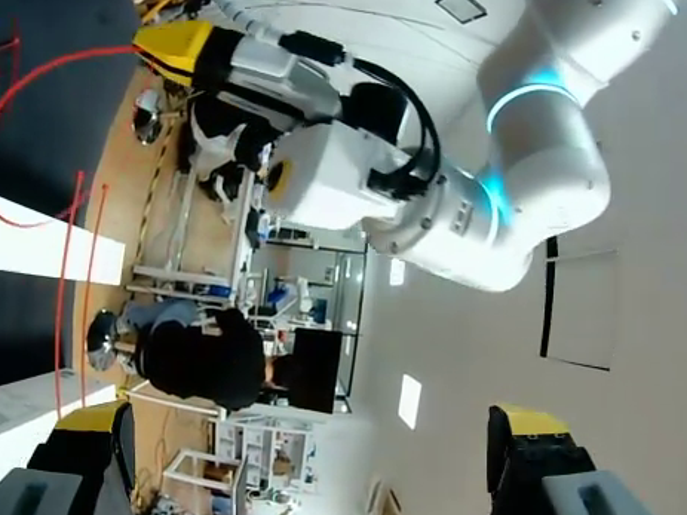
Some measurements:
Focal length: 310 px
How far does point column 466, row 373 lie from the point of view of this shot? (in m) 2.47
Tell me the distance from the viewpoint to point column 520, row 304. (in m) 1.94
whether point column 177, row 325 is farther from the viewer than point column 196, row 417 No
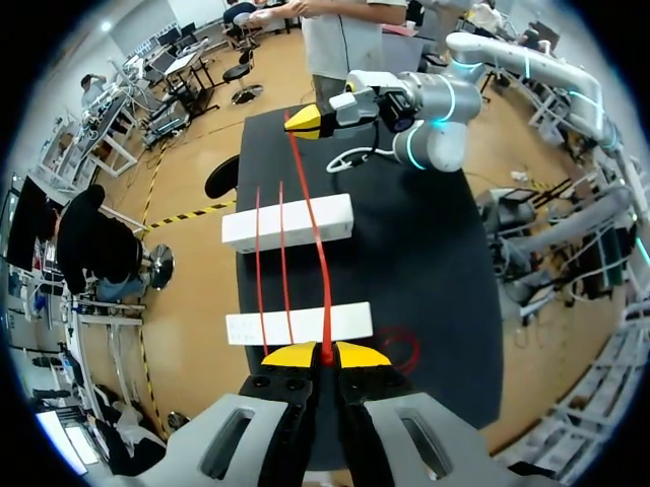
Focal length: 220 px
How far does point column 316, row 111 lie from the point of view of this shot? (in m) 0.23
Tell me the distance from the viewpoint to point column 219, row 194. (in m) 0.81
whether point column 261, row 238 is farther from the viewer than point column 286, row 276 No
